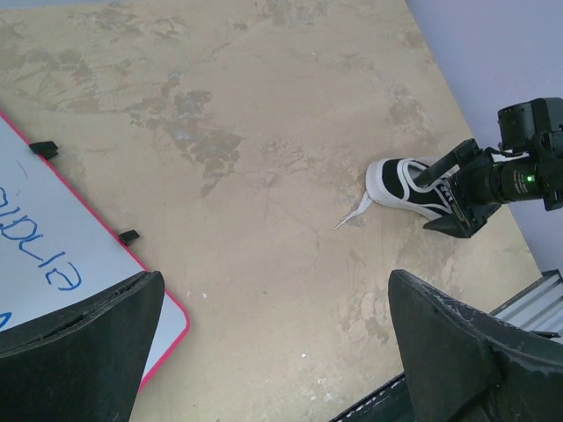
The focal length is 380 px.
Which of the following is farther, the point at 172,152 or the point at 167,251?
the point at 172,152

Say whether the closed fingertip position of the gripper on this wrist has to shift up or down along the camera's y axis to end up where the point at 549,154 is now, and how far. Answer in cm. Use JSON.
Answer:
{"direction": "up", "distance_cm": 9.1}

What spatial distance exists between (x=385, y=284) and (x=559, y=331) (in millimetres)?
388

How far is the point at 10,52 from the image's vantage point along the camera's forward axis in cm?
52.1

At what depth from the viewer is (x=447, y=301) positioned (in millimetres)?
104

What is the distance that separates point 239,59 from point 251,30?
2.66 inches

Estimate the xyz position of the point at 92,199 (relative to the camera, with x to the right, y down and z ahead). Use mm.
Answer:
(-248, -15, 504)

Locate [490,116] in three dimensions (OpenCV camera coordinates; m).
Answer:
(0.432, -0.195, 0.764)

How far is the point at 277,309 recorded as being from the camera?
0.544 metres

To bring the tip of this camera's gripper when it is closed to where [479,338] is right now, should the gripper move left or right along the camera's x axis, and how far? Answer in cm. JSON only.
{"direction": "right", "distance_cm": 4.5}

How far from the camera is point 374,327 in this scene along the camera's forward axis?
586 mm

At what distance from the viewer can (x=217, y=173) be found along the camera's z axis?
1.868 feet

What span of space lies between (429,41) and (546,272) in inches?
21.81

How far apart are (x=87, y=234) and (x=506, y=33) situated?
77.6 cm

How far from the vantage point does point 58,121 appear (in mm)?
516

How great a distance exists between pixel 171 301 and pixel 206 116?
282 millimetres

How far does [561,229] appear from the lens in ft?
2.321

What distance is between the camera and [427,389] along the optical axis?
0.343 ft

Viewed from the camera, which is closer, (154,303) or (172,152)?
(154,303)

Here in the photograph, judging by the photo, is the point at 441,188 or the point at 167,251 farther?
the point at 441,188

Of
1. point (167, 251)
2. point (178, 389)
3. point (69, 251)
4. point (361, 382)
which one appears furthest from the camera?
point (361, 382)

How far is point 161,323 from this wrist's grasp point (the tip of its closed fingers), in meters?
0.336

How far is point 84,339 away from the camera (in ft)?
0.305

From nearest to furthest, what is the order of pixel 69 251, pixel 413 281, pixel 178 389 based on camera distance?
pixel 413 281 < pixel 69 251 < pixel 178 389

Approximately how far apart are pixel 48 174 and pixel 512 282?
0.783 m

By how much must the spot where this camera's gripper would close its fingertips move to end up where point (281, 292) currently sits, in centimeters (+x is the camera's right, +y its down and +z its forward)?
(0.2, 9.3, 40.5)

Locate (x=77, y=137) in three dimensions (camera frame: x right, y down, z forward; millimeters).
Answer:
(-276, -99, 519)
